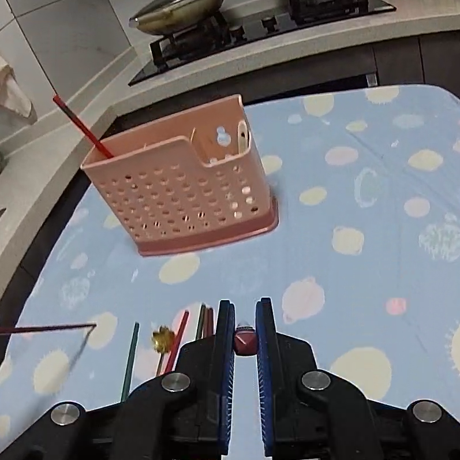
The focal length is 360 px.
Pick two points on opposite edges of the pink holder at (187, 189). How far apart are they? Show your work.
Real size ≈ 16.0 cm
Edges: (157, 119), (202, 248)
Size in pixels = √((202 − 157)² + (248 − 119)²) = 137 px
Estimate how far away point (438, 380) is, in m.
0.226
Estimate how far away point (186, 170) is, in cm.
35.1
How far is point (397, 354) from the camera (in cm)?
25.5
